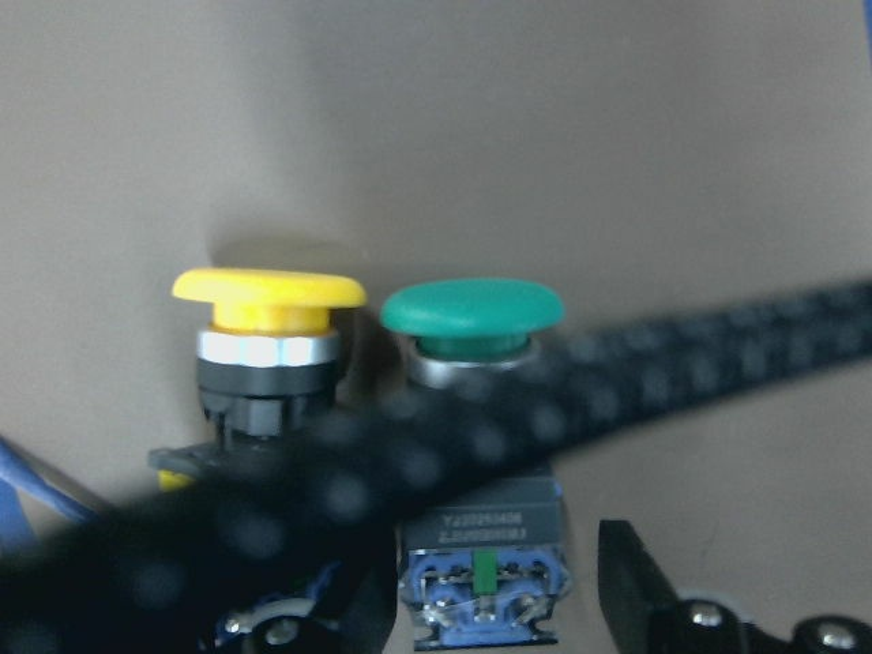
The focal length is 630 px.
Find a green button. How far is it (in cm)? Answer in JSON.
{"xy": [461, 319], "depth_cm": 12.9}
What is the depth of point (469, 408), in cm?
14.1
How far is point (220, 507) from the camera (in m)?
0.125
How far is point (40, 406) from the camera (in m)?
0.157
